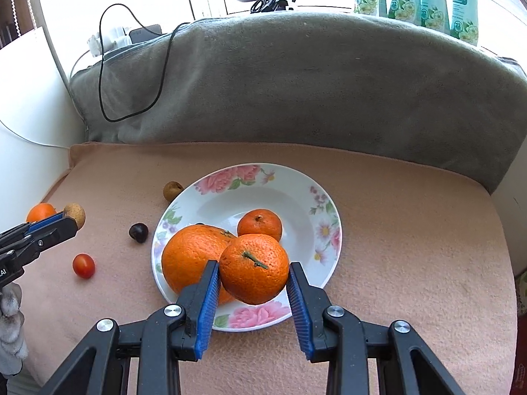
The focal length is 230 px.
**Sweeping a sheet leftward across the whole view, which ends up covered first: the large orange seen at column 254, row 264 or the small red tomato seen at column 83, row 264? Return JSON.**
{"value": "the large orange"}

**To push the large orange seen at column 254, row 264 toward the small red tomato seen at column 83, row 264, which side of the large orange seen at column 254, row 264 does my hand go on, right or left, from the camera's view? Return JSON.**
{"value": "right"}

